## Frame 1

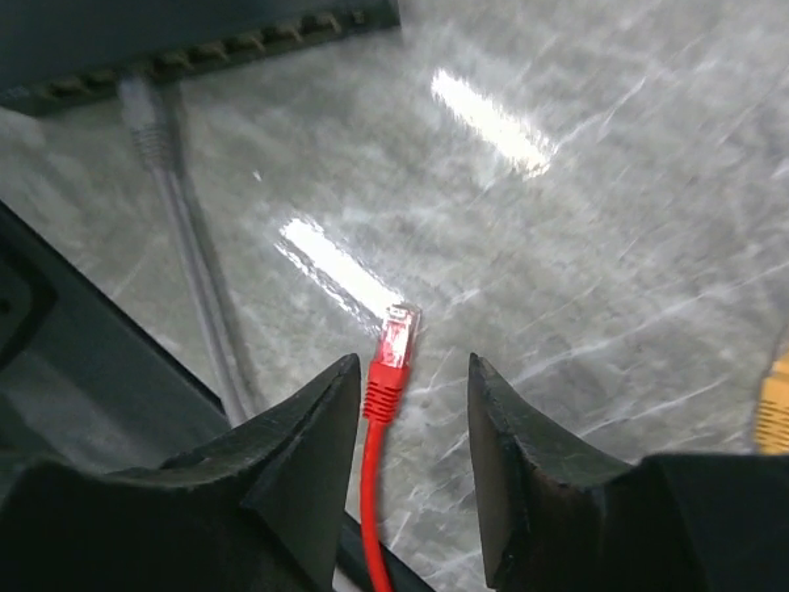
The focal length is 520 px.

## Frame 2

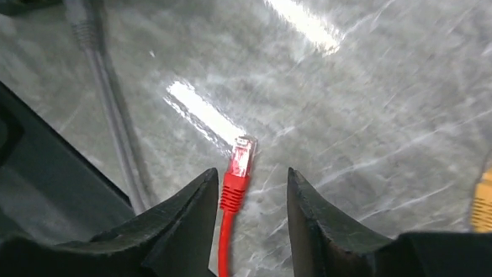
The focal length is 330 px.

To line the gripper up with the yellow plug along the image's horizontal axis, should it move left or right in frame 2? right
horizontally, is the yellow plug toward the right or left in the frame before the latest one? right
